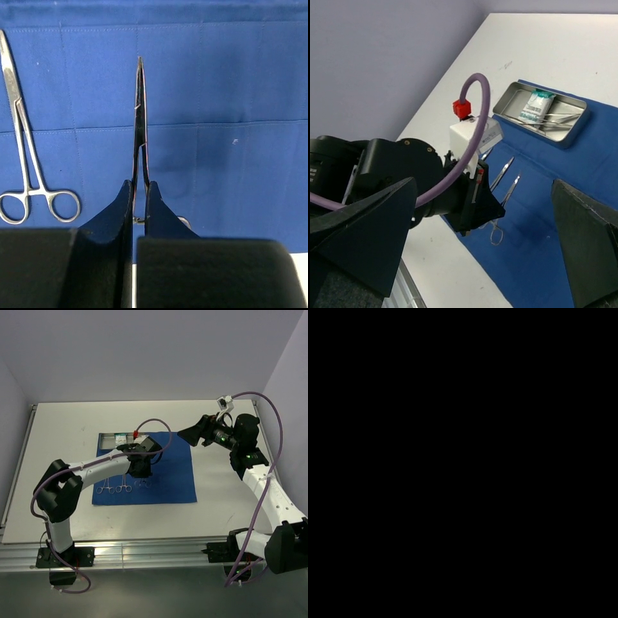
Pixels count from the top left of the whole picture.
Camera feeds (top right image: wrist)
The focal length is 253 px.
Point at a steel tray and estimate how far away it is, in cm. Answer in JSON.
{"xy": [573, 128], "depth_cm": 43.4}
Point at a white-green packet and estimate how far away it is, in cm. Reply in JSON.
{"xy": [533, 106], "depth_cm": 50.9}
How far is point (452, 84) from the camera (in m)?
0.770
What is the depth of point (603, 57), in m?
0.497
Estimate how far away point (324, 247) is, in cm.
7.0
